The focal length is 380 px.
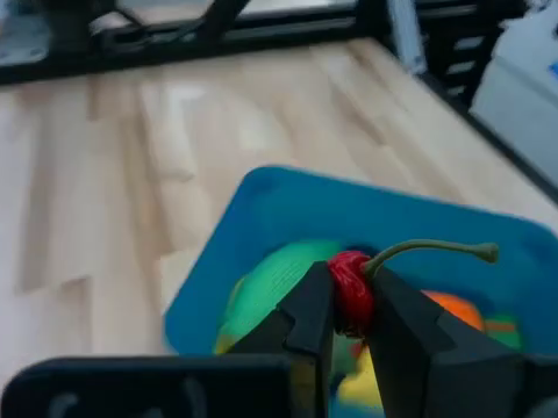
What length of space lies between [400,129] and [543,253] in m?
0.208

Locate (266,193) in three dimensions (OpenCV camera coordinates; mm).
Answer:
(-7, -10, 249)

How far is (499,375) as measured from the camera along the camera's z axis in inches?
1.52

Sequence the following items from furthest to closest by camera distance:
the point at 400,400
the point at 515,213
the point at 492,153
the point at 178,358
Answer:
1. the point at 492,153
2. the point at 515,213
3. the point at 400,400
4. the point at 178,358

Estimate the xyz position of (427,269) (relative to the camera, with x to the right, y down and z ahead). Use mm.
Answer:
(104, 43, 254)

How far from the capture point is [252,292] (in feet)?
0.745

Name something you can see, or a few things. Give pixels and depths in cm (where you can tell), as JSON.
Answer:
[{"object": "green stem", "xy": [431, 246]}, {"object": "small dark red cherry", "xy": [351, 289], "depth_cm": 9.3}]

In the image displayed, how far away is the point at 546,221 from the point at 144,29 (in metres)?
0.470

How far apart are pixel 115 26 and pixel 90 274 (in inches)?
13.25

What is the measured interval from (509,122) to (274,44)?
1.690m

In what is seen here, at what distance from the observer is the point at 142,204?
31.2 centimetres

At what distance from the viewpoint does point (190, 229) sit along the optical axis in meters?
0.294

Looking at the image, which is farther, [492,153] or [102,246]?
[492,153]

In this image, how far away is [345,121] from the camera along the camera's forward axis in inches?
15.23

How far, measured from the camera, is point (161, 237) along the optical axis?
29.0 centimetres

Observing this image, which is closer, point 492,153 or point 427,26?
point 492,153

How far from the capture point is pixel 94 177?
334 millimetres

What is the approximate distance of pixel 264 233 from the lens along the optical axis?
264mm
